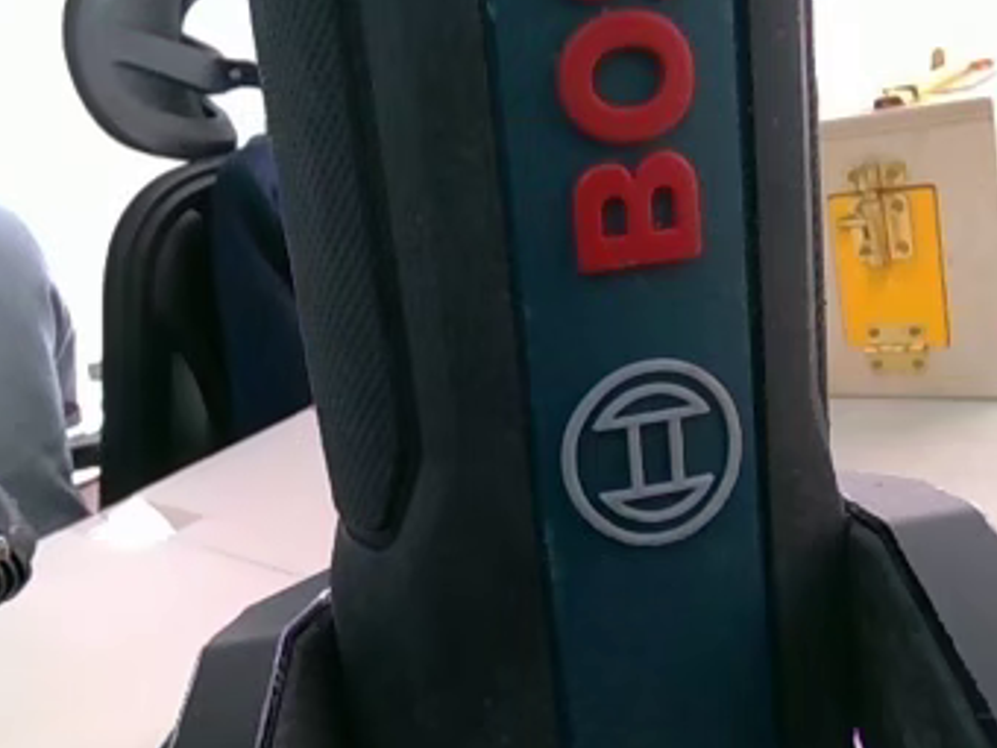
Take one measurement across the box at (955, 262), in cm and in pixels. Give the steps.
True span ≈ 12.8 cm
Endpoints: (951, 101), (959, 398)
Span in the image = sqrt((959 - 951)^2 + (398 - 101)^2) = 297 px
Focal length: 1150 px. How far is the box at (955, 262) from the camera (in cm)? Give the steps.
Depth = focal length * true span / span in the image = 1150 * 12.8 / 297 = 49.6 cm
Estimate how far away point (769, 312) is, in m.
0.070
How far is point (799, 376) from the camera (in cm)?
7.3
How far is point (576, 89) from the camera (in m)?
0.063
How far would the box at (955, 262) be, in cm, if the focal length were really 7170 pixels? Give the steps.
Depth = focal length * true span / span in the image = 7170 * 12.8 / 297 = 309.0 cm
